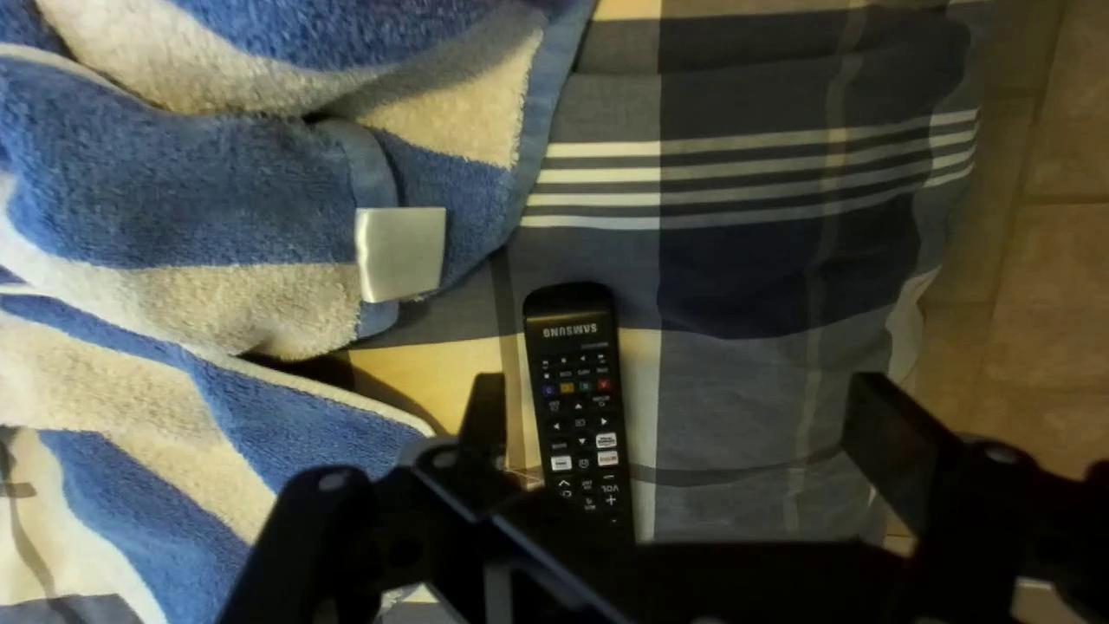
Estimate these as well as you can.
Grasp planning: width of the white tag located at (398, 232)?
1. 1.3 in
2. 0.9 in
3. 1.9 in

1. 1.3 in

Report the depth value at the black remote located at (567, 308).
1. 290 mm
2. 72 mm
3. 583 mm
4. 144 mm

1. 290 mm

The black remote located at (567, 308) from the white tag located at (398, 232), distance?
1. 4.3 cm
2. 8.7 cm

2. 8.7 cm

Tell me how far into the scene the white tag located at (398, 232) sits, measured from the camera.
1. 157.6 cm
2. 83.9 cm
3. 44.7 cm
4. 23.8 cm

4. 23.8 cm

